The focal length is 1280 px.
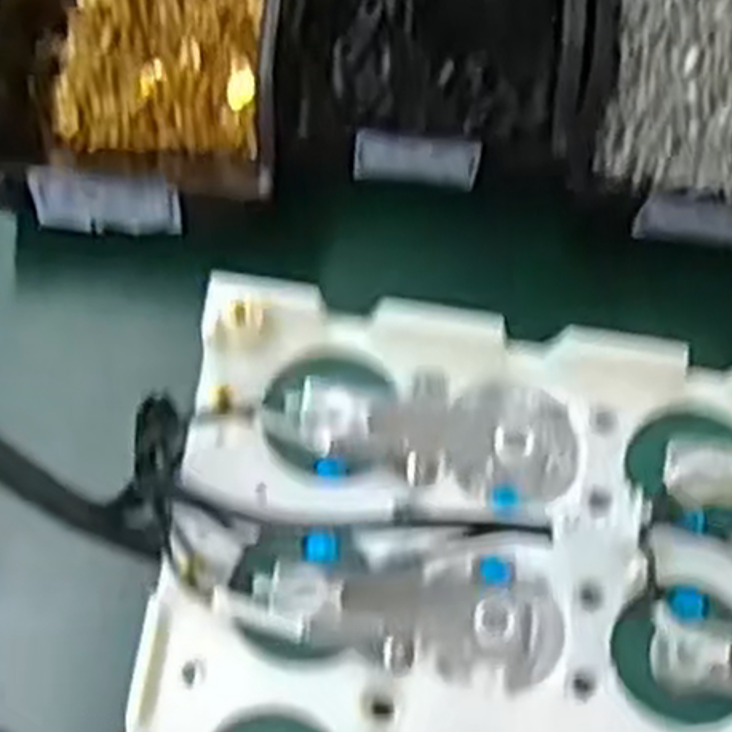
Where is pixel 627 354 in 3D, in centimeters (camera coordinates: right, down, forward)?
(5.9, -0.2, 29.4)

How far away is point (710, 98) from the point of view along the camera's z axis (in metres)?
0.46

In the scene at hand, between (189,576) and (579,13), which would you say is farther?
(579,13)

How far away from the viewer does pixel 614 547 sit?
0.29m

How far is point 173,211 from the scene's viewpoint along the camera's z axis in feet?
1.48

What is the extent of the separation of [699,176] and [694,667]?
22.0 cm

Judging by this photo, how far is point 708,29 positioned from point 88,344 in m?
0.25

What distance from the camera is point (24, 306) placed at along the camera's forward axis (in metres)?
0.47

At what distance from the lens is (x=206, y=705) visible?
0.885 ft

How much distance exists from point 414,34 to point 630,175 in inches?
3.55

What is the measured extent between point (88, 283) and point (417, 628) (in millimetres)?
255

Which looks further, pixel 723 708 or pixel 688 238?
pixel 688 238

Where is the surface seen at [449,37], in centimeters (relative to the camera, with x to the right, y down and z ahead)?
(2.9, -11.4, 45.7)

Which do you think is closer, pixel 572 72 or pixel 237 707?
pixel 237 707

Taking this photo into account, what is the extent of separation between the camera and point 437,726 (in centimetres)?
27.1

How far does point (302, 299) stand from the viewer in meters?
0.29

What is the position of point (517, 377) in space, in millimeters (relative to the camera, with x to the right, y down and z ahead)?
(36, 3, 306)

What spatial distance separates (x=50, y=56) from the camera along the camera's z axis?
19.29 inches

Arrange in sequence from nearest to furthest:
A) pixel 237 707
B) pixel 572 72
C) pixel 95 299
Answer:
1. pixel 237 707
2. pixel 572 72
3. pixel 95 299

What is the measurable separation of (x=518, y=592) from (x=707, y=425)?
62 mm

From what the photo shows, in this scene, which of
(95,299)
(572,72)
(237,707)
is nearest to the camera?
(237,707)

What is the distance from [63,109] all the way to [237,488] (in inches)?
9.40

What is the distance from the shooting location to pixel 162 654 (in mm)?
270
